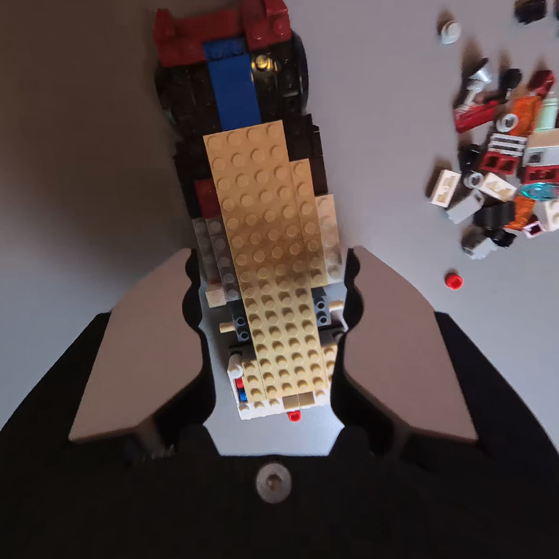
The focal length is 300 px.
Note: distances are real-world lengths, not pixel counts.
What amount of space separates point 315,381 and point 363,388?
88 millimetres

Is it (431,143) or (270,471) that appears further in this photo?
(431,143)

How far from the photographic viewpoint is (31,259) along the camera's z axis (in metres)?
0.148

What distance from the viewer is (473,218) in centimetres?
15.5

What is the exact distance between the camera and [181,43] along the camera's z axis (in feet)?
0.339

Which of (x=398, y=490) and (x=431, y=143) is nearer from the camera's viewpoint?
(x=398, y=490)

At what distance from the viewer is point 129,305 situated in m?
0.092

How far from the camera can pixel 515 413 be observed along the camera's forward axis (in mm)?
66

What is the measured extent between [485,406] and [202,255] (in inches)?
4.49

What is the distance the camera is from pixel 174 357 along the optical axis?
7.6cm

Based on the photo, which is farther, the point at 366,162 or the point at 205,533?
the point at 366,162

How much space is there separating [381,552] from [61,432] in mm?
60

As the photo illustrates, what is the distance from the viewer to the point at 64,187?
0.454ft

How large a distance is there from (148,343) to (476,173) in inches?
6.16

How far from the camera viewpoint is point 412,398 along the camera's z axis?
68 millimetres

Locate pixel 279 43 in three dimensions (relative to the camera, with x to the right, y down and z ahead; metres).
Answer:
(0.000, -0.085, 0.106)

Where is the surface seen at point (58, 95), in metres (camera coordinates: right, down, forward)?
(-0.095, -0.079, 0.126)

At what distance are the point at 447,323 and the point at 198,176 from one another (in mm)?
104

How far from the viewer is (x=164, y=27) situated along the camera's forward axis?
10.1 centimetres

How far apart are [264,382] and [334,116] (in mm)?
131

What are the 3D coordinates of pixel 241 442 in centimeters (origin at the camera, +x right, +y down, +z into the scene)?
(-2.4, 10.1, 19.4)
